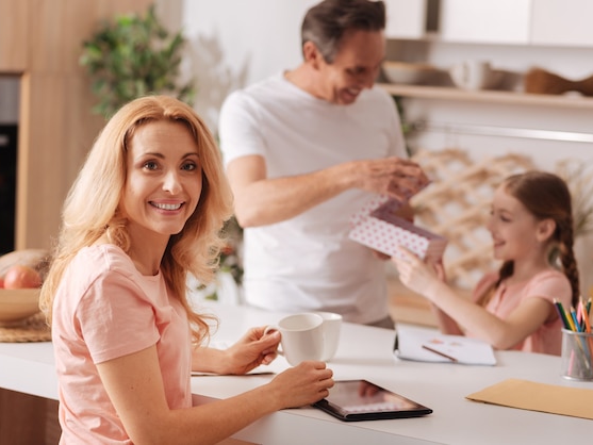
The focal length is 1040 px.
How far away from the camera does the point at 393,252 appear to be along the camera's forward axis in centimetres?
228

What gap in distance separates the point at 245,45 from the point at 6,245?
124cm

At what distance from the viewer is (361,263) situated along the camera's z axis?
2.53 metres

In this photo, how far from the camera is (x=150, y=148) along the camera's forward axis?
156 cm

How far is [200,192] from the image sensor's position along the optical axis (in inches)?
65.4

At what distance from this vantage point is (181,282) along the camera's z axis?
67.6 inches

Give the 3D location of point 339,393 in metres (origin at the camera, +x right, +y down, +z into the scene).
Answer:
(0.07, 0.28, 1.68)

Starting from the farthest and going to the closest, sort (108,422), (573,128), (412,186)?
(573,128)
(412,186)
(108,422)

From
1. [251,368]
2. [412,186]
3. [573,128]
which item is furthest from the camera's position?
[573,128]

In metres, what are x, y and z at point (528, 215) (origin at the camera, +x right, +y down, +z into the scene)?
(0.55, -0.02, 2.44)

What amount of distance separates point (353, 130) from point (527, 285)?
58 centimetres

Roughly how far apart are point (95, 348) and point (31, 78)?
2499mm

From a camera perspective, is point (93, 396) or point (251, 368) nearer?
point (93, 396)

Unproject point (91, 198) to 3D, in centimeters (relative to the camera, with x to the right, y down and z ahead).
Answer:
(-31, -4, 155)

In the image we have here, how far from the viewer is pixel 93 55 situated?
12.6 ft

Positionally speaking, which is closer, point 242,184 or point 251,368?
point 251,368

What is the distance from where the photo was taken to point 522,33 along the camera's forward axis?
3388mm

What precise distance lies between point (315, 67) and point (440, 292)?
26.6 inches

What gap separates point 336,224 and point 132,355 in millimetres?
1128

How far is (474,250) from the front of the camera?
141 inches

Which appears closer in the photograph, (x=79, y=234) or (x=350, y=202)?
(x=79, y=234)

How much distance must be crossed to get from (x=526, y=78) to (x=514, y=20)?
194 millimetres

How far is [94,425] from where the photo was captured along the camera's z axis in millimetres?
1522
